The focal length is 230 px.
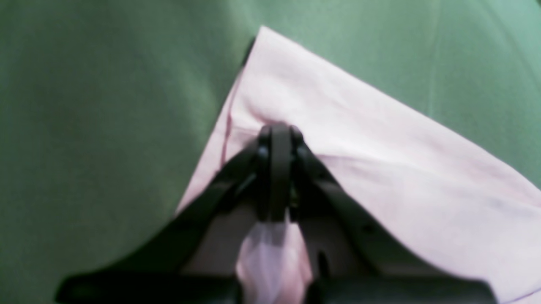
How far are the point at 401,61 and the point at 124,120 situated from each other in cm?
17.6

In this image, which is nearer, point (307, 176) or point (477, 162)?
point (307, 176)

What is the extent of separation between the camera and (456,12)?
0.632ft

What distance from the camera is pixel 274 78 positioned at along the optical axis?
0.428ft

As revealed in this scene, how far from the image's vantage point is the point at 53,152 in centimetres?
9.3

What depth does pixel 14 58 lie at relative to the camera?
0.096 m

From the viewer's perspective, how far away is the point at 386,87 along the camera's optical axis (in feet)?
0.502

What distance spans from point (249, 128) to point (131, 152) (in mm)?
55

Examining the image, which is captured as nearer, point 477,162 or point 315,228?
point 315,228

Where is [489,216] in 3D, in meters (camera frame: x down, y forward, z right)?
(0.044, 0.159, 0.151)

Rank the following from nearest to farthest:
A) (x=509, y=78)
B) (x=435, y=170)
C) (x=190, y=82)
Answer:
(x=190, y=82), (x=435, y=170), (x=509, y=78)

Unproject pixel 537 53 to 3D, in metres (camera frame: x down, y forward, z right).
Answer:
(-0.101, 0.222, 0.262)

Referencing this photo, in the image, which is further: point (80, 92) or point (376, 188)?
point (376, 188)

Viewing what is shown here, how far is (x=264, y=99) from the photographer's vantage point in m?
0.126

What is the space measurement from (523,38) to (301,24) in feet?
0.789

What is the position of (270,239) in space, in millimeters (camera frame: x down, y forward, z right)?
(40, 108, -2)

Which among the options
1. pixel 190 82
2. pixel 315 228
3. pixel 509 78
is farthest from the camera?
pixel 509 78

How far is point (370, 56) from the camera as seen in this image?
15.4 cm

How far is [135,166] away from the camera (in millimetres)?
101

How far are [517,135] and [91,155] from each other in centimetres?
29.4

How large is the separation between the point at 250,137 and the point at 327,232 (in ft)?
0.208

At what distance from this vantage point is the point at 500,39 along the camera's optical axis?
205 mm

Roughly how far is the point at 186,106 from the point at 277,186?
0.060 metres
